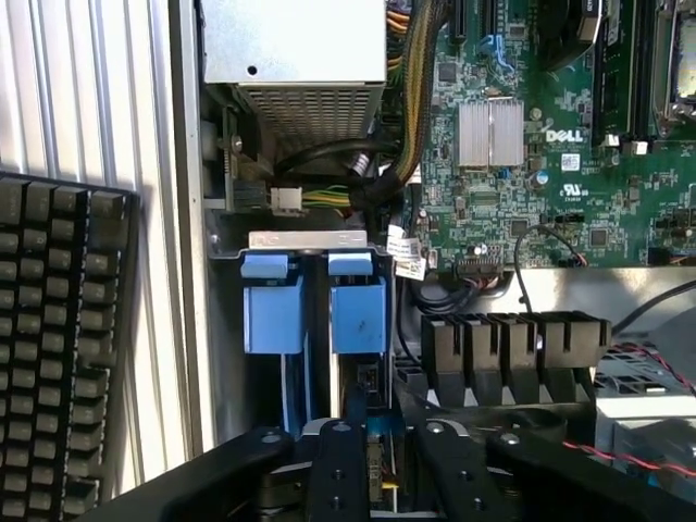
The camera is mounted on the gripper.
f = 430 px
How much distance separates the camera from the black keyboard at x=54, y=347? [inches] -> Approximately 11.3 inches.
Is the spot at pixel x=235, y=324 nearer the camera than the spot at pixel x=37, y=230, or is it the reverse? -> The spot at pixel x=235, y=324.
Estimate how far the spot at pixel x=418, y=234 lies from the spot at pixel x=206, y=325 in the physical scene. [inches] -> Approximately 7.1 inches.
Answer this for the image: the spot at pixel x=94, y=230 closer to the camera than the spot at pixel x=206, y=325? Reply YES or NO. -> NO.
